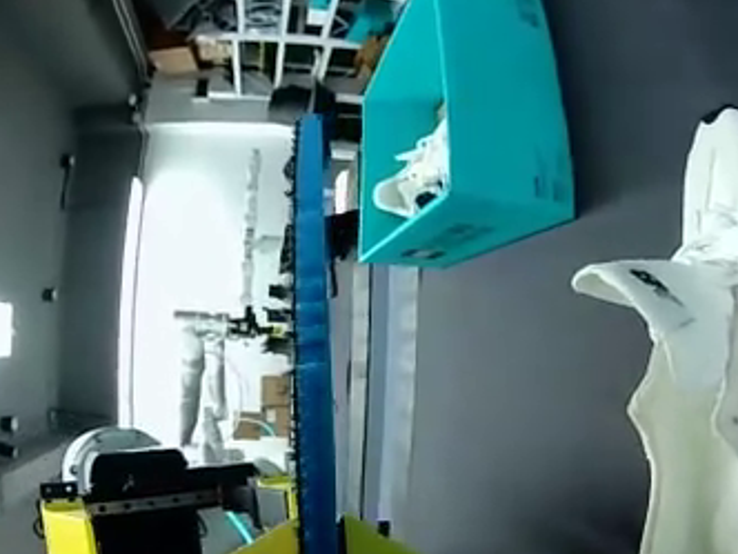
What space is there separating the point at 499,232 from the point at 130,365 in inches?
189.08

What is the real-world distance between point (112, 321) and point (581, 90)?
193.25 inches

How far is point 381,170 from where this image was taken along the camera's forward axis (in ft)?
2.549

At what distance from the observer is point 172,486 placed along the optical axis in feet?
0.797

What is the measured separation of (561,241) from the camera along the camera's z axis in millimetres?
455

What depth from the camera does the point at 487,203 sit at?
0.421 metres

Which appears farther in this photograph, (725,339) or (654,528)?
(654,528)

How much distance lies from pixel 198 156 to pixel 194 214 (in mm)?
667

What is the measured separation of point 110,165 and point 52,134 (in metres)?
0.819

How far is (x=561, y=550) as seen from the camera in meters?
0.378

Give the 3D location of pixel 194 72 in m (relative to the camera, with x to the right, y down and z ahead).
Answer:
(-1.865, -2.357, 4.630)

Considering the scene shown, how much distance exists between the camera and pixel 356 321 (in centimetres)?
143.7

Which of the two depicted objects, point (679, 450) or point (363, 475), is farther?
point (363, 475)

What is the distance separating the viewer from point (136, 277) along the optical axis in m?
4.560

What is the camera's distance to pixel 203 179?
4.743 meters

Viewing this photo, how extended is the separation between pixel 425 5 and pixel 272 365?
14.045 feet

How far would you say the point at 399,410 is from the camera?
37.67 inches

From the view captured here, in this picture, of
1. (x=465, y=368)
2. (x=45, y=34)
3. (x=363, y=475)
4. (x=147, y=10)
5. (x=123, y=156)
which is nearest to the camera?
(x=465, y=368)

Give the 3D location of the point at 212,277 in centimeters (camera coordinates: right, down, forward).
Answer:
(-160.4, -2.5, 463.2)

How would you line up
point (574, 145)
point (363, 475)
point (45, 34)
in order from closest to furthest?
point (574, 145), point (363, 475), point (45, 34)

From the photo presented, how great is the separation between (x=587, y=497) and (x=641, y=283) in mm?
301

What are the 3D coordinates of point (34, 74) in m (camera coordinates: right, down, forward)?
(-3.022, -2.064, 3.271)

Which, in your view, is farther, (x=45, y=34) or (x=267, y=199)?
(x=267, y=199)
